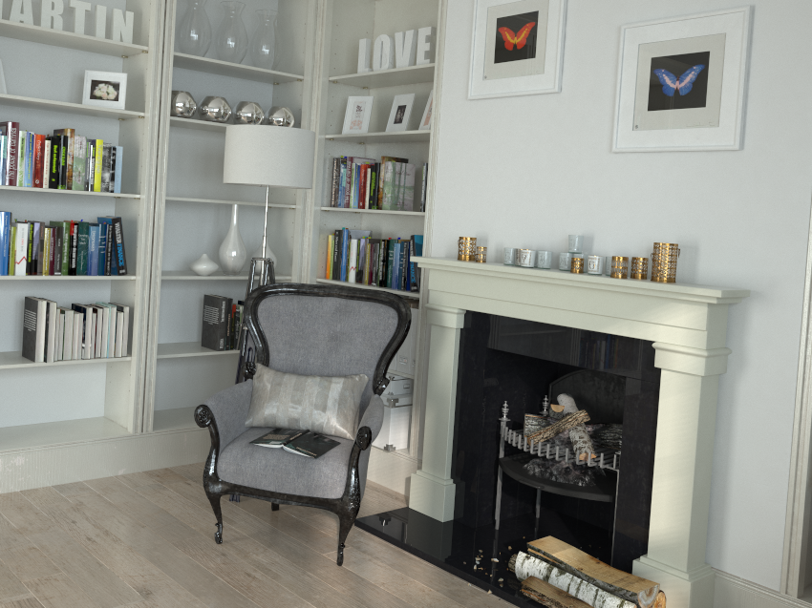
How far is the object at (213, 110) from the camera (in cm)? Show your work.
Edges: (198, 111), (231, 111)
Physical size ≈ 17.7 cm
Size in the image = 231 − 198 = 33 px
Focal length ≈ 850 px
Distance from the camera = focal length × physical size / size in the image = 850 × 17.7 / 33 = 455.9 cm
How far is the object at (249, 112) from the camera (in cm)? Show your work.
Edges: (233, 113), (264, 113)
Physical size ≈ 16.8 cm
Size in the image = 264 − 233 = 31 px
Distance from the camera = focal length × physical size / size in the image = 850 × 16.8 / 31 = 460.6 cm
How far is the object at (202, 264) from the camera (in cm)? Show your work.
Edges: (202, 254), (217, 269)
Physical size ≈ 11.7 cm
Size in the image = √((217 − 202)² + (269 − 254)²) = 21 px
Distance from the camera = focal length × physical size / size in the image = 850 × 11.7 / 21 = 473.6 cm
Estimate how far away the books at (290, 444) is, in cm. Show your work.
Edges: (251, 443), (339, 443)
Physical size ≈ 35.7 cm
Size in the image = 339 − 251 = 88 px
Distance from the camera = focal length × physical size / size in the image = 850 × 35.7 / 88 = 344.8 cm
